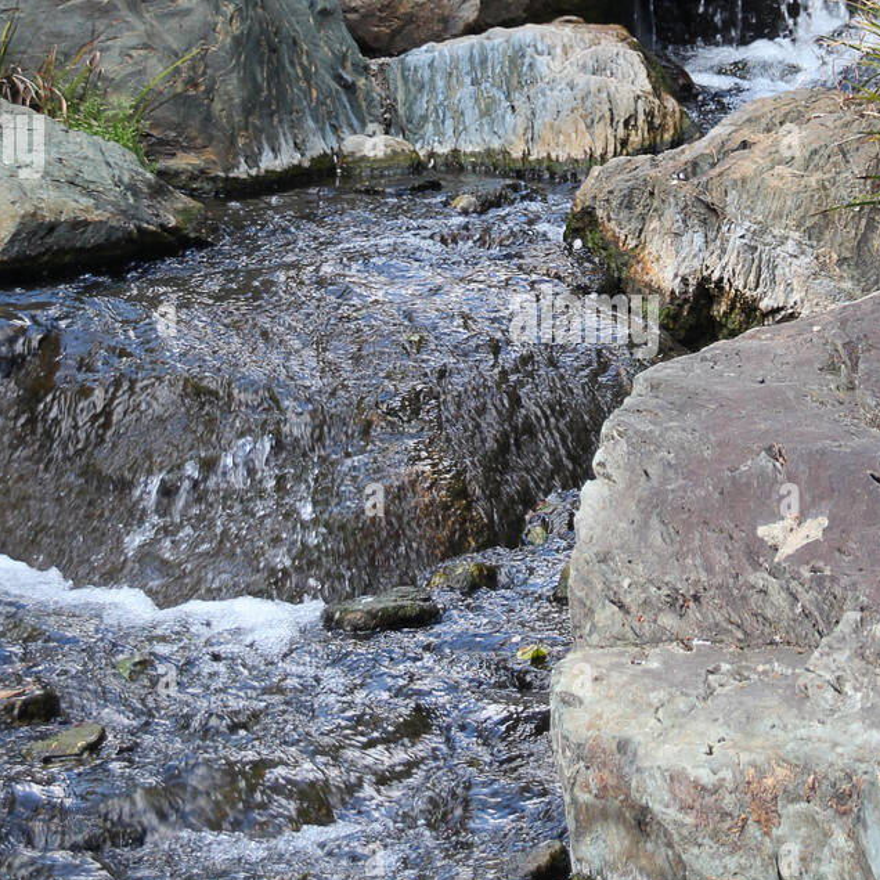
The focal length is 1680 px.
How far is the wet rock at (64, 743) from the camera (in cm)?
507.4
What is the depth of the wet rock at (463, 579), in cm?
631.6
